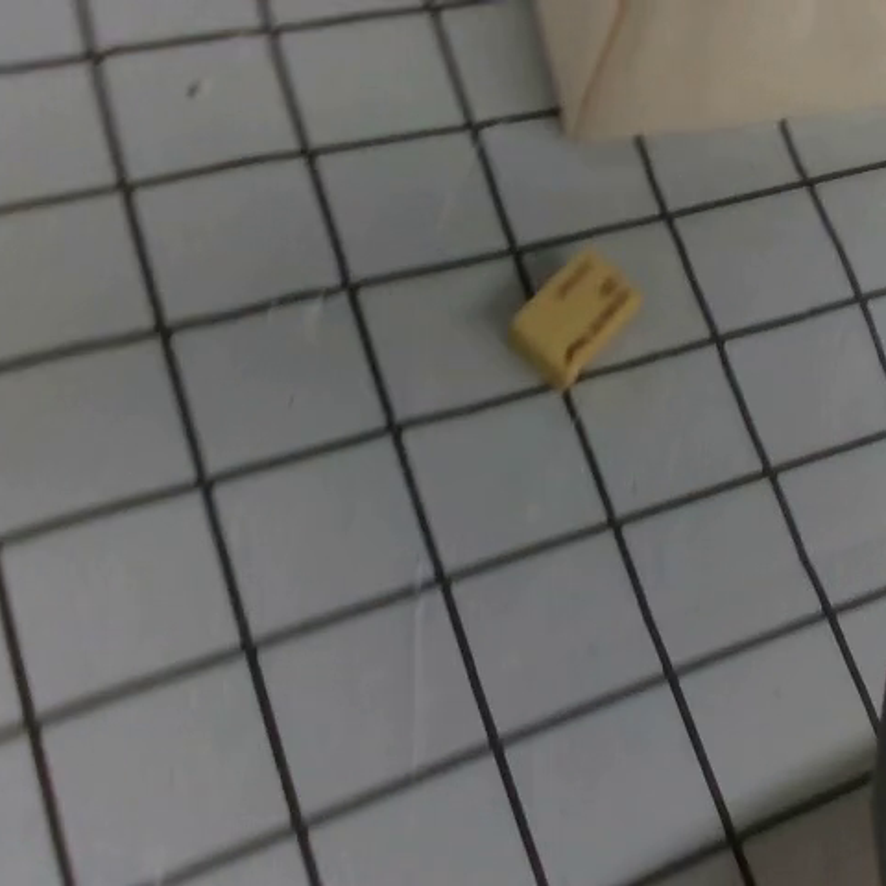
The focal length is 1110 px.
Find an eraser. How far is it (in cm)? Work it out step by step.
Position in the image: (574, 314)
Opposite edges: (530, 363), (620, 273)
Span in pixels = sqrt((620 - 530)^2 + (363 - 273)^2) = 127 px
Real span ≈ 3.8 cm
Distance from the camera = focal length * real span / span in pixels = 1110 * 3.8 / 127 = 33.2 cm
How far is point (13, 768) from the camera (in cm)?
25.7
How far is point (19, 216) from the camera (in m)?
0.301
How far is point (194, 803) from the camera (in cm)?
26.3
